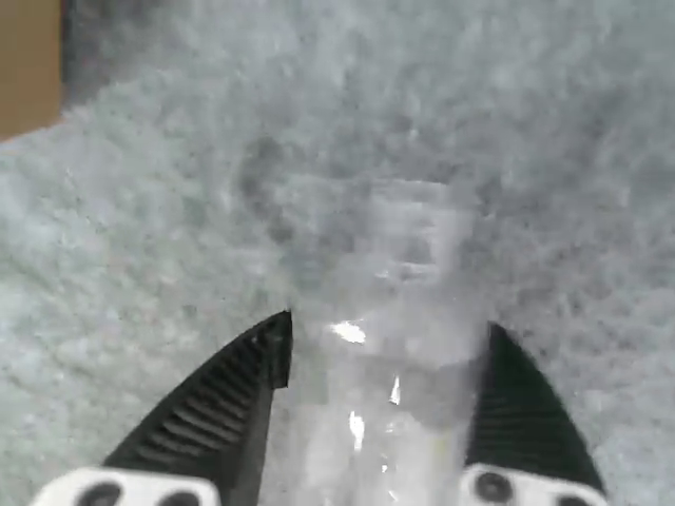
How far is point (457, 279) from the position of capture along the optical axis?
0.123m

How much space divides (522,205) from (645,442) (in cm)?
9.0

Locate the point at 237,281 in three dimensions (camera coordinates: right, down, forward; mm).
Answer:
(-29, 8, 128)

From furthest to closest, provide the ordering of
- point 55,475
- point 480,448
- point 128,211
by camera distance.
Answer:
point 55,475 → point 128,211 → point 480,448

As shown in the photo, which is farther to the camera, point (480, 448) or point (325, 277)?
point (325, 277)

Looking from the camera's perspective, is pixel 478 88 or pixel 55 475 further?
pixel 55 475

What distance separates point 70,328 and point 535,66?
141 millimetres

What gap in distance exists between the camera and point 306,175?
113 millimetres

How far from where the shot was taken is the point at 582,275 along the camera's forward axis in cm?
11.9

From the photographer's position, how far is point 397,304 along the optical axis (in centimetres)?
12.8

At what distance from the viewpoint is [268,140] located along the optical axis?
11.0 cm

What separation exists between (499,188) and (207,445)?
0.270 feet

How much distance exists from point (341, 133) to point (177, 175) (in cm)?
4.2

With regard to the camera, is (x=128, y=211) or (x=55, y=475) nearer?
(x=128, y=211)

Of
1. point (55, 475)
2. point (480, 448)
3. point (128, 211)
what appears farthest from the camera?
point (55, 475)

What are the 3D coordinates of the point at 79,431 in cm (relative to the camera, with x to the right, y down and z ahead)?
(-8.9, 5.9, 16.0)

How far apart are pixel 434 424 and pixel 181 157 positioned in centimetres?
10.6

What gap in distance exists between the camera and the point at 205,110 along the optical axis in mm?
108

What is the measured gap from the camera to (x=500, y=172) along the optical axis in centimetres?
10.9

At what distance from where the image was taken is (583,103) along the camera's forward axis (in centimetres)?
10.1

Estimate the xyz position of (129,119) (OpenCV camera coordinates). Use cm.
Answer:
(-5.0, -3.1, 11.1)

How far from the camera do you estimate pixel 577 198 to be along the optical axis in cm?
11.0
